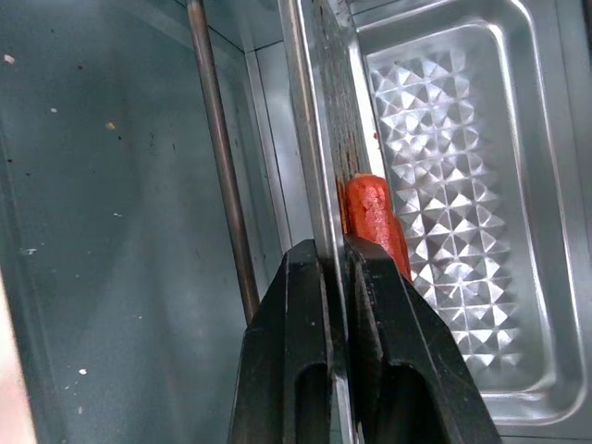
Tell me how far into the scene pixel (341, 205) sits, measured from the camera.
93 millimeters
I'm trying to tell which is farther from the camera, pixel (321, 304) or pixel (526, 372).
pixel (526, 372)
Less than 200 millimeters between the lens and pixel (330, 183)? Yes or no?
yes
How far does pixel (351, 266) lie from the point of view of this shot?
78 millimeters
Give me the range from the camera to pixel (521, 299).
203 millimeters
